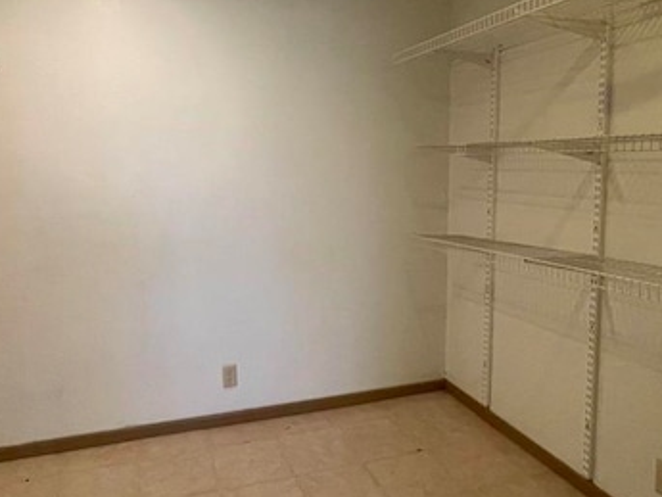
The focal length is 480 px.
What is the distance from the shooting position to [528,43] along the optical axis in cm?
216

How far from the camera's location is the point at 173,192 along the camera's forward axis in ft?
7.32

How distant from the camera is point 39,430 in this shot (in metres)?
2.20

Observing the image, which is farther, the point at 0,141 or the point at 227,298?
the point at 227,298

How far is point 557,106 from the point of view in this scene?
2057mm

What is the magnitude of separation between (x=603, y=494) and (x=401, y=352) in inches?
42.6

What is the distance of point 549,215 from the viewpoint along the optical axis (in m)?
2.14

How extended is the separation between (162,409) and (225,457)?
398 millimetres

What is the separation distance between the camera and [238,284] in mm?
2430

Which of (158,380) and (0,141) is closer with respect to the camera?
(0,141)

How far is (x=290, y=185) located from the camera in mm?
2442

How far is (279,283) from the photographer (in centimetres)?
251

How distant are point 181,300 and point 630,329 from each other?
186 cm

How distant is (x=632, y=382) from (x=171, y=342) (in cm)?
190

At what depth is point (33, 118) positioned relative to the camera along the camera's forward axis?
6.42 feet

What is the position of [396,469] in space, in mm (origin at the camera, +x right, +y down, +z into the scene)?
(265, 938, 2256)

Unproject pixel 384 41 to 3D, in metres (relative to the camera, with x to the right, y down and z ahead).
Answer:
(0.27, -1.12, 2.51)

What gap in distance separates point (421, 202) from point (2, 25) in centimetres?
219

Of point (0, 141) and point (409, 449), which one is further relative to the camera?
point (409, 449)

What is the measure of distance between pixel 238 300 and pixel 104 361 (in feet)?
2.22

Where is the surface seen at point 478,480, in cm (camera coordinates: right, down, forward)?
(60, 95, 221)
